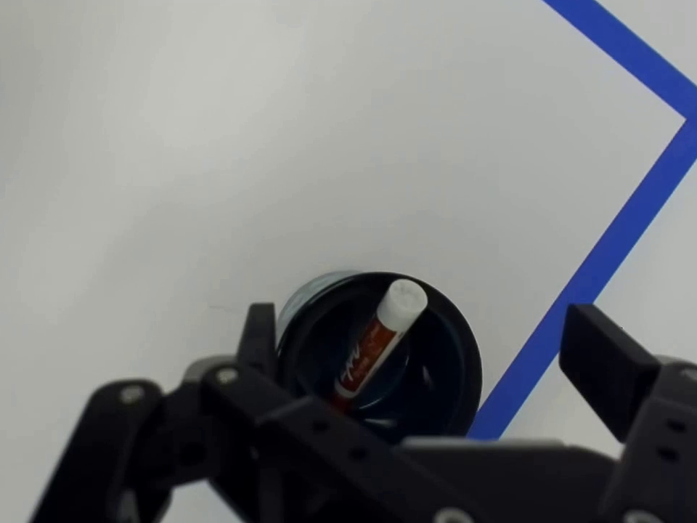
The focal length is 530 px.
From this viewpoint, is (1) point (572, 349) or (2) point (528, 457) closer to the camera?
(2) point (528, 457)

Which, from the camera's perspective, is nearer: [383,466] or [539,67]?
[383,466]

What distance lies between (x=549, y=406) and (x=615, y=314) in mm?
79

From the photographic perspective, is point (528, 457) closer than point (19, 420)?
Yes

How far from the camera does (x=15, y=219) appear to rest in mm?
303

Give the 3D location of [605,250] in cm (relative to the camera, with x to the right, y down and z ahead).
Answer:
(17.7, -0.7, 38.1)

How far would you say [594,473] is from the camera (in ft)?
0.300

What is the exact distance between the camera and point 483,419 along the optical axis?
370 millimetres

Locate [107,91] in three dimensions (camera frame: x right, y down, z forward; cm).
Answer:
(-14.3, -10.1, 30.9)

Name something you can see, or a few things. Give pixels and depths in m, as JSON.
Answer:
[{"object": "marker", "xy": [371, 351], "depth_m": 0.245}, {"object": "cup", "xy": [466, 356], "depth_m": 0.270}]

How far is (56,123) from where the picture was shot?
30.5 centimetres

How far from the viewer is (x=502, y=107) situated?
1.178ft

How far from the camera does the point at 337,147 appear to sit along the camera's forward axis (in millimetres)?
339

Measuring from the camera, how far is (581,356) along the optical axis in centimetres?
15.1

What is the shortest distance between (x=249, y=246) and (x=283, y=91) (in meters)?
0.099

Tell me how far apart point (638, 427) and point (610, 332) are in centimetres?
5.0

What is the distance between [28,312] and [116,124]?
0.408 ft

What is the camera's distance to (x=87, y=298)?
314 mm
